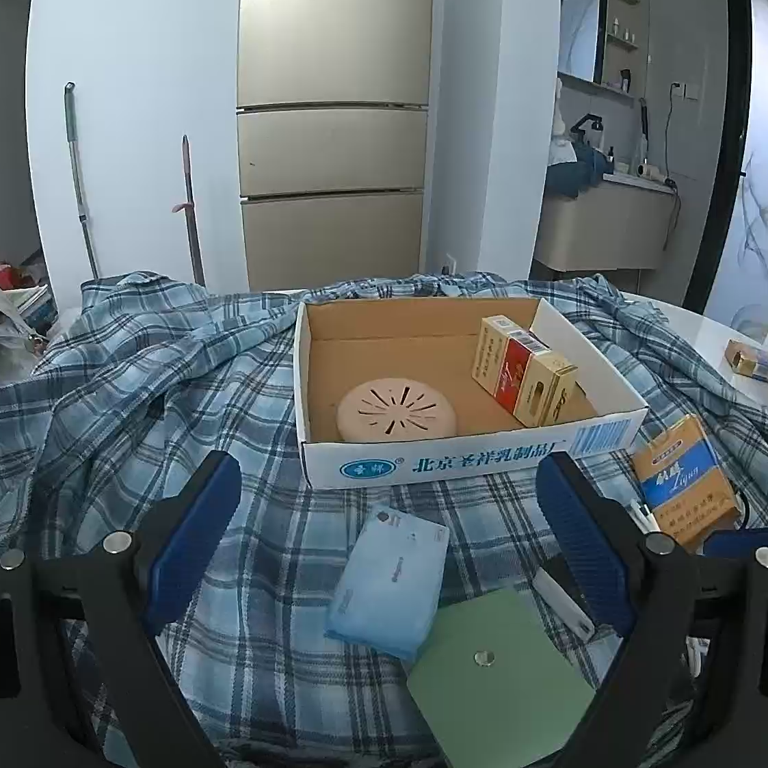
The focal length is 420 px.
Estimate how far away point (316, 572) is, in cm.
19.2
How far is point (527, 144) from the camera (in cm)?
125.4
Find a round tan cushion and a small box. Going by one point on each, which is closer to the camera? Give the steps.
Round tan cushion: at (375, 411), depth ≈ 28.2 cm
Small box: at (683, 482), depth ≈ 20.4 cm
Depths: 20.4 < 28.2
Closer to the camera: small box
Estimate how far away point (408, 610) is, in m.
0.15
